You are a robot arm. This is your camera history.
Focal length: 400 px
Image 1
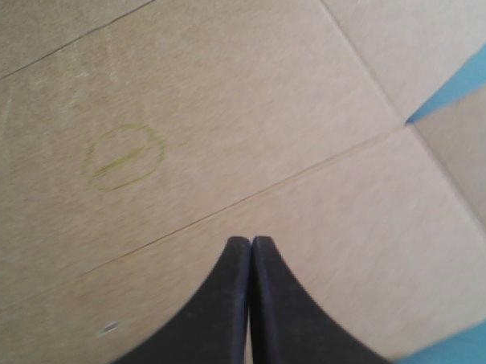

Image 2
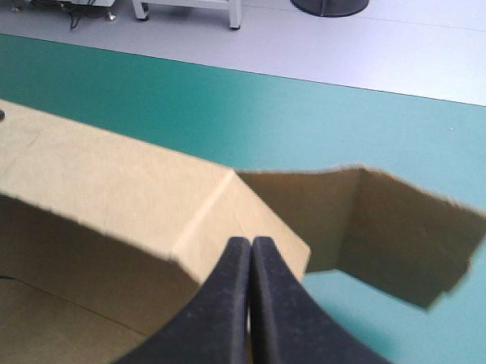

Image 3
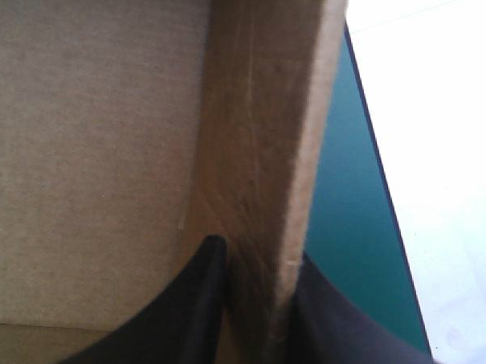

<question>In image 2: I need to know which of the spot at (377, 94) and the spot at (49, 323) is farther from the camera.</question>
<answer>The spot at (377, 94)</answer>
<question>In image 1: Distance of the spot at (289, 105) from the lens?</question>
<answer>~31.5cm</answer>
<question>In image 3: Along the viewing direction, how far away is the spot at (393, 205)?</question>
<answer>~23.2cm</answer>
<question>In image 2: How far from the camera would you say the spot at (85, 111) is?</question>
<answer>~71.5cm</answer>
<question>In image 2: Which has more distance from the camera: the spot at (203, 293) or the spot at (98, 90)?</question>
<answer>The spot at (98, 90)</answer>
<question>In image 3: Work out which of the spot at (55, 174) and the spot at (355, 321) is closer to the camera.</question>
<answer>The spot at (355, 321)</answer>
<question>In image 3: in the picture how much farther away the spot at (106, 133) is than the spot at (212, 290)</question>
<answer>~8.7cm</answer>
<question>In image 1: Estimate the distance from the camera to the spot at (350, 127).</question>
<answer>~30.3cm</answer>
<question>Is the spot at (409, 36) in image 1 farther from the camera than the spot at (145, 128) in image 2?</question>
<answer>No</answer>
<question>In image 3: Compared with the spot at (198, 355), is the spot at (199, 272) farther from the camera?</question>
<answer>Yes</answer>
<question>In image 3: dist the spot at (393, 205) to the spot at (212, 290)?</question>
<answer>~17.0cm</answer>
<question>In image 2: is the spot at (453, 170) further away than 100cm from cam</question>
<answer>No</answer>
